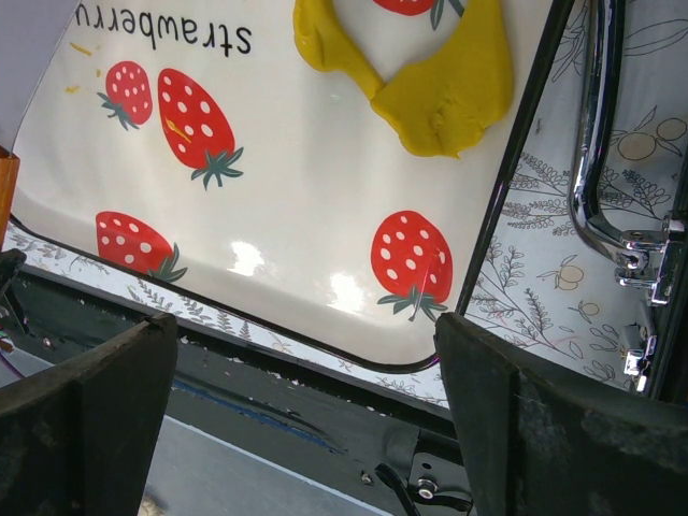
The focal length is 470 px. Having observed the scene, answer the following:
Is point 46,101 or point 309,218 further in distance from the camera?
point 46,101

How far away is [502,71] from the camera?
16.6 cm

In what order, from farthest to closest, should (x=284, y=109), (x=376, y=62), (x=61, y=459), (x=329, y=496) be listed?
(x=329, y=496) > (x=284, y=109) > (x=376, y=62) > (x=61, y=459)

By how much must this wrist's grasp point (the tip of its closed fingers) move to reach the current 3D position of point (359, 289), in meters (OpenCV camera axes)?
(0.021, -0.002, 0.112)

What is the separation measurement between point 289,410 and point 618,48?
0.996 ft

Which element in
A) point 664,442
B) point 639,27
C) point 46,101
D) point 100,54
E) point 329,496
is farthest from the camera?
point 329,496

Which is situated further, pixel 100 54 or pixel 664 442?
pixel 100 54

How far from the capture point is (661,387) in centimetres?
18.1

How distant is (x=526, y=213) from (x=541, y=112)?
0.141 ft

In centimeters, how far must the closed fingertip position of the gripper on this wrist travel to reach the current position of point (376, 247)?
10.0

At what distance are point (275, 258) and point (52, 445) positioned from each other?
20.2 cm

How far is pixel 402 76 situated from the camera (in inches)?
7.30

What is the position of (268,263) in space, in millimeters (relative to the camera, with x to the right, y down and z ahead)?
(-46, 4, 278)

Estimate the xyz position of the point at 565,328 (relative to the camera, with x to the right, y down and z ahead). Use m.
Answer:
(0.105, 0.034, 0.228)

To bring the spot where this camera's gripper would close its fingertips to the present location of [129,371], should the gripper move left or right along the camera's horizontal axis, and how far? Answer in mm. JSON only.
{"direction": "left", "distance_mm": 38}

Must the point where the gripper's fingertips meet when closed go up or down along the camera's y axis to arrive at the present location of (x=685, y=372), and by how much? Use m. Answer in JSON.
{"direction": "down", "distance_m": 0.021}

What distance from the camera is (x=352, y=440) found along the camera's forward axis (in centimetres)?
34.2

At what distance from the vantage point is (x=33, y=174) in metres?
0.320

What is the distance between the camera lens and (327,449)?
14.19 inches

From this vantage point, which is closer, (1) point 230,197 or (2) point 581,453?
(2) point 581,453

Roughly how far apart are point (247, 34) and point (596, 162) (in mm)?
152

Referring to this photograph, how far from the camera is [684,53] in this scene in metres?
0.158

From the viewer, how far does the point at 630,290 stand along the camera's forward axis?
0.677ft

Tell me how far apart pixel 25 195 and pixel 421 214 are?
0.302 meters

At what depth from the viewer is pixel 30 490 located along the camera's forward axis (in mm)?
68

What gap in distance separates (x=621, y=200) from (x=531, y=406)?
13.4 cm

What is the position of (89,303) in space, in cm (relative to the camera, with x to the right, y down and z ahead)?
(-22.5, 4.1, 39.4)
